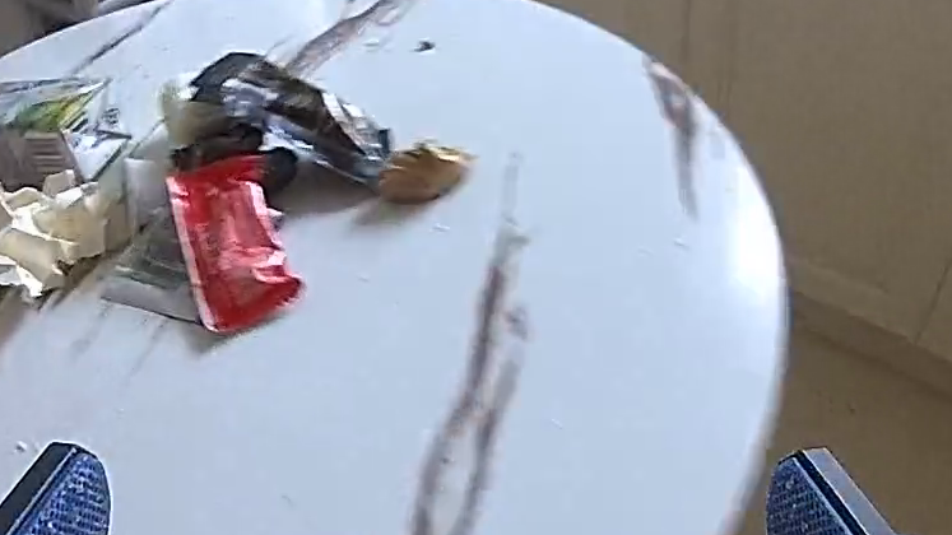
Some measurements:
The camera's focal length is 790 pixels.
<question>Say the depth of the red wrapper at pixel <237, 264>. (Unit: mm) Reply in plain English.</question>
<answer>In camera coordinates, the red wrapper at pixel <237, 264> has a depth of 280 millimeters.</answer>
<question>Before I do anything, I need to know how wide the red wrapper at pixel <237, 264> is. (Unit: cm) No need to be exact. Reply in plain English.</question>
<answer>The width across the red wrapper at pixel <237, 264> works out to 4 centimeters.</answer>
